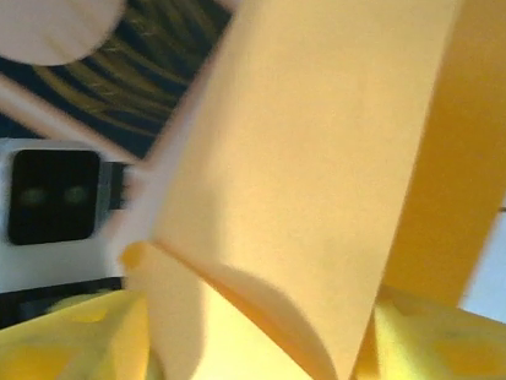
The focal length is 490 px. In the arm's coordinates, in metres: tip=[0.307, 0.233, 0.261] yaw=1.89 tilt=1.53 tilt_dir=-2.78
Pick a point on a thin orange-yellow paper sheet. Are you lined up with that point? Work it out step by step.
Thin orange-yellow paper sheet: at (282, 209)
Going straight down, the gripper lands at: (274, 329)
Offset right in the picture ≈ 0.014 m
Offset up in the picture ≈ 0.016 m
Picture right, in the arm's axes = (cos(yaw), sin(yaw)) = (cos(1.89), sin(1.89)) = (-0.314, 0.949)
Picture up, in the arm's axes = (-sin(yaw), cos(yaw)) = (-0.949, -0.314)
Move = offset right × picture right + offset up × picture up = 0.014 × (-0.314, 0.949) + 0.016 × (-0.949, -0.314) = (-0.020, 0.008) m
New position = tip + move = (0.307, 0.233) + (-0.020, 0.008) = (0.287, 0.241) m
Length of the move = √((-0.020)² + 0.008²) = 0.022 m
Lined up (within 0.02 m)? 0.022 ≥ 0.02, so no
